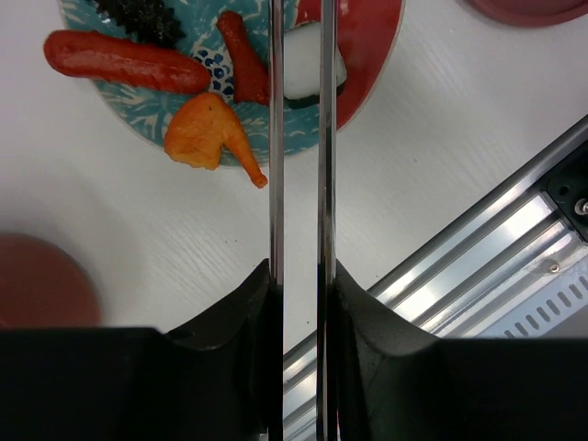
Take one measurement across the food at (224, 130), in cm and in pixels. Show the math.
True size: about 4.0 cm
Edges: (213, 169), (231, 109)
Apparent size = sqrt((231 - 213)^2 + (169 - 109)^2) = 63 px
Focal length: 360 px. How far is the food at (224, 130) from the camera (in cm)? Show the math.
Distance = focal length * true size / apparent size = 360 * 4.0 / 63 = 22.9 cm
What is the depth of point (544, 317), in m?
0.306
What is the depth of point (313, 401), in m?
0.332
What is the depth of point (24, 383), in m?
0.032
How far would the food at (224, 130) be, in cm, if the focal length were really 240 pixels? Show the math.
Distance = focal length * true size / apparent size = 240 * 4.0 / 63 = 15.2 cm
